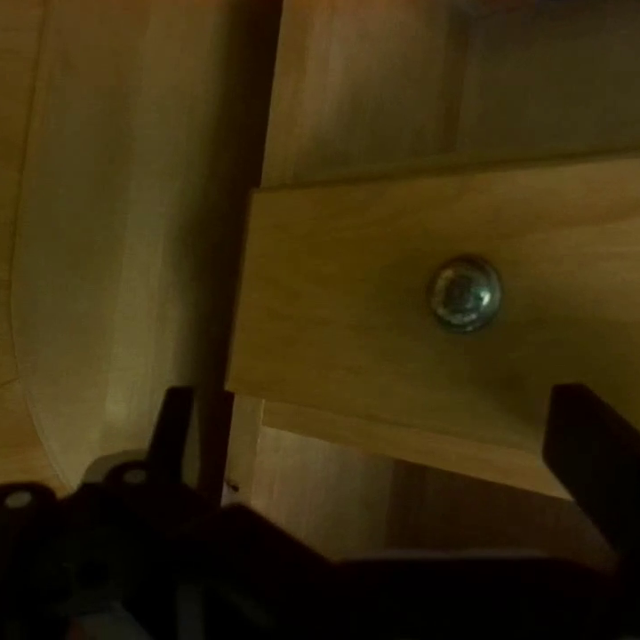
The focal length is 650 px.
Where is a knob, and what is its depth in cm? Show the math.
Location: (465, 294)
Edges: (466, 254), (466, 332)
Size in the image = 332 − 254 = 78 px
True size ≈ 2.1 cm
Distance from the camera = focal length × true size ÷ size in the image = 650 × 2.1 ÷ 78 = 17.5 cm
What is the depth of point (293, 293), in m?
0.23
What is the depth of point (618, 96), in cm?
31.3
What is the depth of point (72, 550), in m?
0.11
